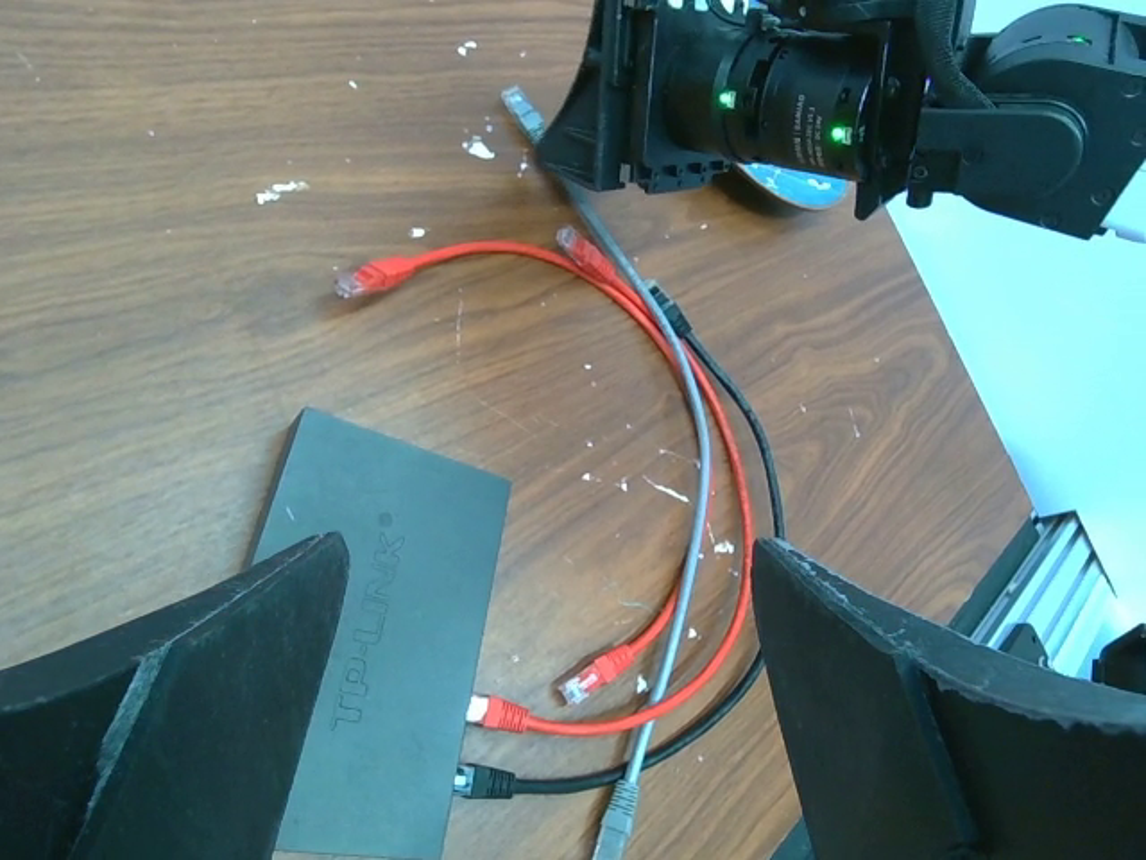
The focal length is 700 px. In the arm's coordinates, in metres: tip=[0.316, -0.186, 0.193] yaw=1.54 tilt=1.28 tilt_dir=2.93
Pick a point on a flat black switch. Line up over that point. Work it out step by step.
Flat black switch: pixel (387, 627)
Spot straight below the gripper: (330, 631)
Offset right in the picture ≈ 0.017 m
Offset up in the picture ≈ 0.000 m
Picture right, in the arm's axes = (cos(yaw), sin(yaw)) = (cos(1.54), sin(1.54)) = (0.031, 1.000)
Picture up, in the arm's axes = (-sin(yaw), cos(yaw)) = (-1.000, 0.031)
Move = offset right * picture right + offset up * picture up = 0.017 * (0.031, 1.000) + 0.000 * (-1.000, 0.031) = (0.001, 0.017) m
Target = tip + move = (0.316, -0.186) + (0.001, 0.017) = (0.317, -0.169) m
Distance to move = sqrt(0.001^2 + 0.017^2) = 0.017 m
Already lined up (within 0.02 m)? 0.017 < 0.02, so yes
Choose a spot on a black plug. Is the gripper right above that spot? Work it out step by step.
Black plug: pixel (475, 782)
Spot straight below the gripper: (330, 631)
Offset right in the picture ≈ 0.064 m
Offset up in the picture ≈ -0.058 m
Picture right, in the arm's axes = (cos(yaw), sin(yaw)) = (cos(1.54), sin(1.54)) = (0.031, 1.000)
Picture up, in the arm's axes = (-sin(yaw), cos(yaw)) = (-1.000, 0.031)
Move = offset right * picture right + offset up * picture up = 0.064 * (0.031, 1.000) + (-0.058) * (-1.000, 0.031) = (0.060, 0.062) m
Target = tip + move = (0.316, -0.186) + (0.060, 0.062) = (0.376, -0.124) m
Distance to move = sqrt(0.060^2 + 0.062^2) = 0.086 m
Lined up (within 0.02 m)? 0.086 >= 0.02, so no
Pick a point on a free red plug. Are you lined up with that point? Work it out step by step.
Free red plug: pixel (593, 681)
Spot straight below the gripper: (330, 631)
Offset right in the picture ≈ 0.128 m
Offset up in the picture ≈ -0.016 m
Picture right, in the arm's axes = (cos(yaw), sin(yaw)) = (cos(1.54), sin(1.54)) = (0.031, 1.000)
Picture up, in the arm's axes = (-sin(yaw), cos(yaw)) = (-1.000, 0.031)
Move = offset right * picture right + offset up * picture up = 0.128 * (0.031, 1.000) + (-0.016) * (-1.000, 0.031) = (0.020, 0.128) m
Target = tip + move = (0.316, -0.186) + (0.020, 0.128) = (0.336, -0.058) m
Distance to move = sqrt(0.020^2 + 0.128^2) = 0.130 m
Lined up (within 0.02 m)? 0.130 >= 0.02, so no
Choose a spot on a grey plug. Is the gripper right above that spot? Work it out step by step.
Grey plug: pixel (618, 825)
Spot straight below the gripper: (330, 631)
Offset right in the picture ≈ 0.140 m
Offset up in the picture ≈ -0.080 m
Picture right, in the arm's axes = (cos(yaw), sin(yaw)) = (cos(1.54), sin(1.54)) = (0.031, 1.000)
Picture up, in the arm's axes = (-sin(yaw), cos(yaw)) = (-1.000, 0.031)
Move = offset right * picture right + offset up * picture up = 0.140 * (0.031, 1.000) + (-0.080) * (-1.000, 0.031) = (0.084, 0.138) m
Target = tip + move = (0.316, -0.186) + (0.084, 0.138) = (0.400, -0.048) m
Distance to move = sqrt(0.084^2 + 0.138^2) = 0.162 m
Lined up (within 0.02 m)? 0.162 >= 0.02, so no
